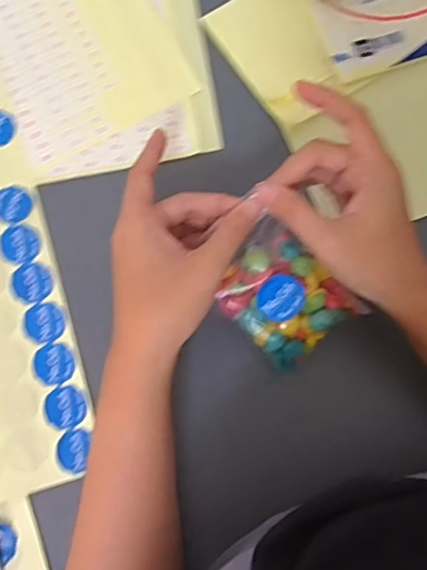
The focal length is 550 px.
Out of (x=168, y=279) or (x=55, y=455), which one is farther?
(x=55, y=455)

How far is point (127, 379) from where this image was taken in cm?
28.5

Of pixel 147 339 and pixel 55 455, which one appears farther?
pixel 55 455

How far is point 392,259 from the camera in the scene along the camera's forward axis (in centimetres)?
29.9

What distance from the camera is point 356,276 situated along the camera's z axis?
0.30m

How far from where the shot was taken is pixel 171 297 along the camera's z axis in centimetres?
29.5

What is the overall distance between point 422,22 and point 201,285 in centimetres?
28.7

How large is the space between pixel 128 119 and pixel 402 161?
22.8cm

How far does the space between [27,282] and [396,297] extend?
24.3 centimetres

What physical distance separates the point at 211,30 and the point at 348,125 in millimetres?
176

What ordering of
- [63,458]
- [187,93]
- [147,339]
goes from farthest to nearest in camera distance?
[187,93] > [63,458] > [147,339]

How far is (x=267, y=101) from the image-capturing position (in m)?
0.41

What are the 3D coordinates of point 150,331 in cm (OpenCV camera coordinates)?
(-3.4, 2.5, 29.1)

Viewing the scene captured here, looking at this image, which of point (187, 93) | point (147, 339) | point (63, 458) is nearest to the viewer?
point (147, 339)

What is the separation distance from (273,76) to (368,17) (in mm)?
88

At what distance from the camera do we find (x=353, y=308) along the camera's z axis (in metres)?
0.35

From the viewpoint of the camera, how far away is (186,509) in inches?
13.31

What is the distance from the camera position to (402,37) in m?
0.42

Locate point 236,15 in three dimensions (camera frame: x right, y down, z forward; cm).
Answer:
(1.7, -20.6, 41.8)

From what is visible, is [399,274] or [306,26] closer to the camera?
[399,274]

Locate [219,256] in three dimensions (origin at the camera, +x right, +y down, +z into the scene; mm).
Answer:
(3, -16, 307)

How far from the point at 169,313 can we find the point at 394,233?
0.13 meters

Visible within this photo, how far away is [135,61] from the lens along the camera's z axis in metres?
0.41
